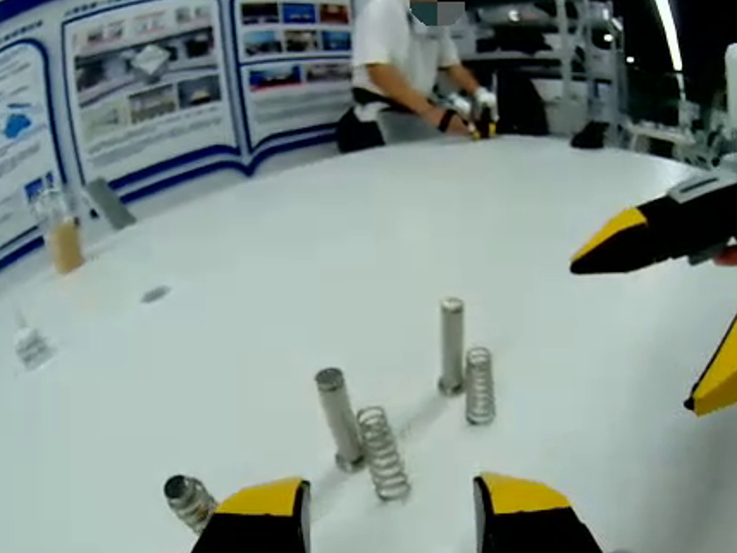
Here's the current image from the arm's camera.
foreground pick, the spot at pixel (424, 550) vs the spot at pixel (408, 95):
The spot at pixel (424, 550).
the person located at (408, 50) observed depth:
1.27 metres.
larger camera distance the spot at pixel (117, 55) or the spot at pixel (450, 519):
The spot at pixel (117, 55).
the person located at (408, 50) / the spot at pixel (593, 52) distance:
2.36 metres.
